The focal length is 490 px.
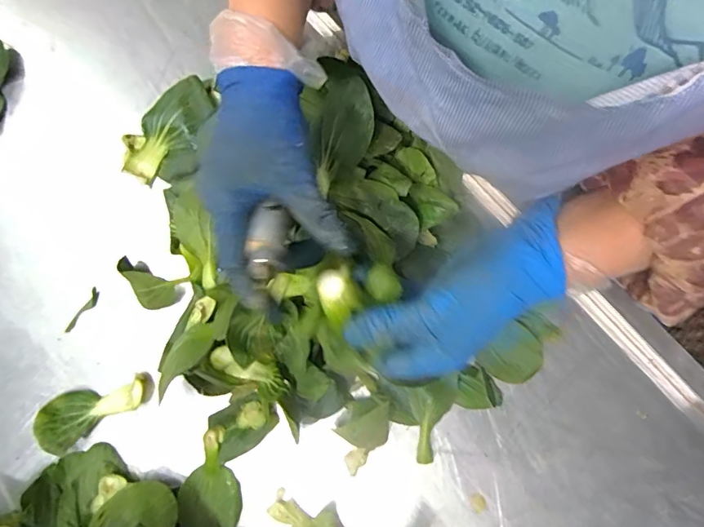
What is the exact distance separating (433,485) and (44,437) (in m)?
0.308

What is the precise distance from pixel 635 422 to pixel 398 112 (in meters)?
0.307

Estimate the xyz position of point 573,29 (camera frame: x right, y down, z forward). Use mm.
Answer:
(85, -89, 186)

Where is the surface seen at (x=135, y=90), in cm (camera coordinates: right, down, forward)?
(-20.2, -16.2, 45.4)

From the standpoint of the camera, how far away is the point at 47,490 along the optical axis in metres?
0.375

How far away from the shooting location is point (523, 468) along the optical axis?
38.4 cm

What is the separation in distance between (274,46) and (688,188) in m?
0.232

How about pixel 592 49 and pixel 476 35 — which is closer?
pixel 592 49

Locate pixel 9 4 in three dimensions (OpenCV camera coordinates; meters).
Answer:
(-0.332, -0.251, 0.472)

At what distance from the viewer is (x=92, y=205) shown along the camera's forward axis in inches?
16.90

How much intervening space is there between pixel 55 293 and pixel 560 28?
16.81 inches

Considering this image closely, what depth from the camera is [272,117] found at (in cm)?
27.7

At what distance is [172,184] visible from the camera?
1.385 feet

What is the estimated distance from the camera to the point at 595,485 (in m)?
0.379

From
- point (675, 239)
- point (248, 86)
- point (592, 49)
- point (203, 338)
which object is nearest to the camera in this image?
point (592, 49)

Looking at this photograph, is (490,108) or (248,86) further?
(248,86)

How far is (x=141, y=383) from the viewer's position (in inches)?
15.71

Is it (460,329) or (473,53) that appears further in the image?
(460,329)

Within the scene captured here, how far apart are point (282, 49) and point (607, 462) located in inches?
15.06

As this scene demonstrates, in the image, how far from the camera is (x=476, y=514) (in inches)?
14.99

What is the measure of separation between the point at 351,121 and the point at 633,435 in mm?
331

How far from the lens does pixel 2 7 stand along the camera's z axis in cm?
46.9

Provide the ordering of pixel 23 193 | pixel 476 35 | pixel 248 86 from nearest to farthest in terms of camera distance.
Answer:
pixel 476 35 → pixel 248 86 → pixel 23 193
